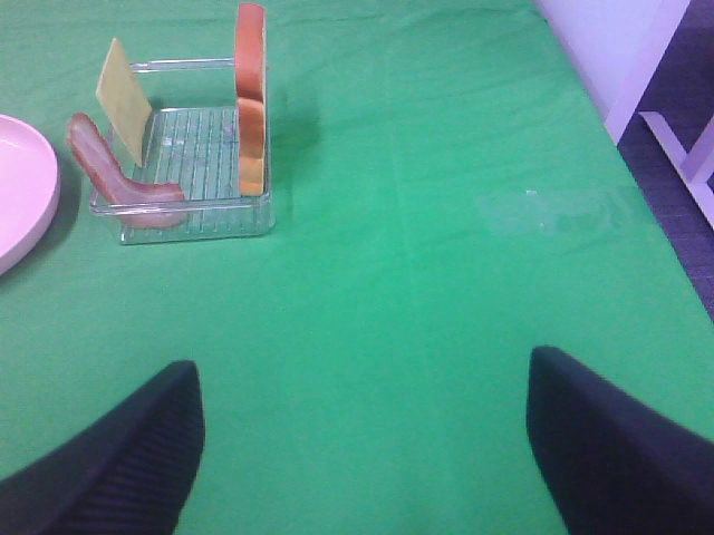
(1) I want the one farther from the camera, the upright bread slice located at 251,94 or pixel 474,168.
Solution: Pixel 474,168.
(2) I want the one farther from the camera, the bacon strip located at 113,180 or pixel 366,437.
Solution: The bacon strip located at 113,180.
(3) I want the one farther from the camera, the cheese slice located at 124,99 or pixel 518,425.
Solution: The cheese slice located at 124,99.
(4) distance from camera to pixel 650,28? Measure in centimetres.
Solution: About 55.1 cm.
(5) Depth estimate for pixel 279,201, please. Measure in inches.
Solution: About 18.9 in.
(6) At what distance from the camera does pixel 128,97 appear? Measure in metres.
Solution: About 0.504 m.
